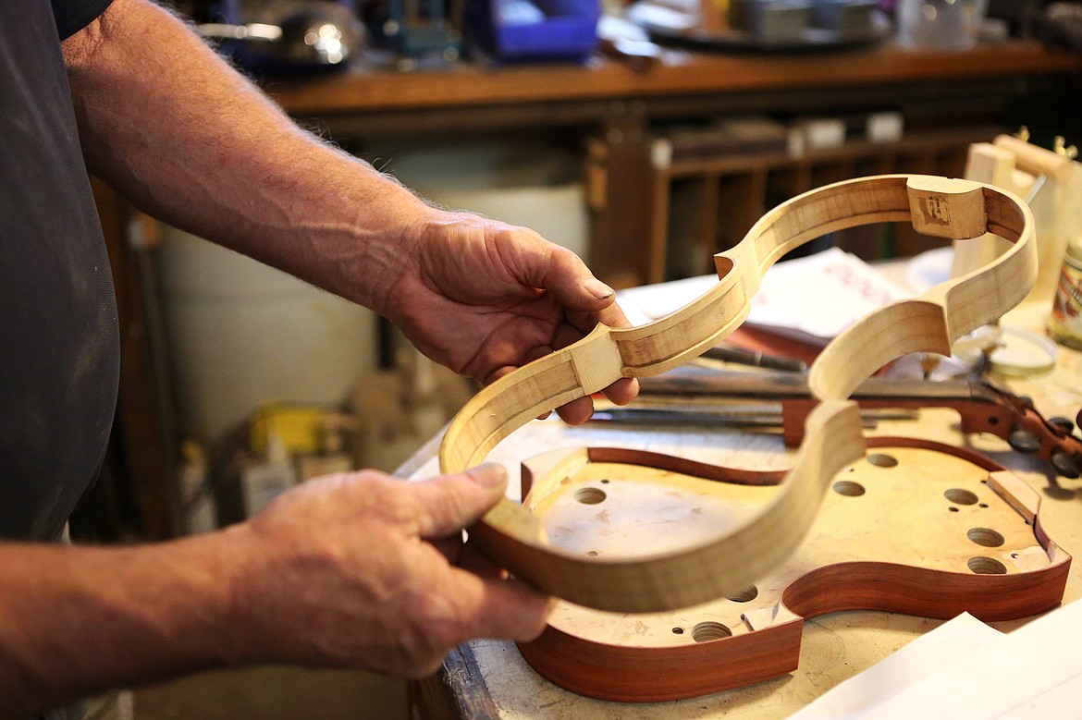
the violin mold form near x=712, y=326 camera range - 726 millimetres
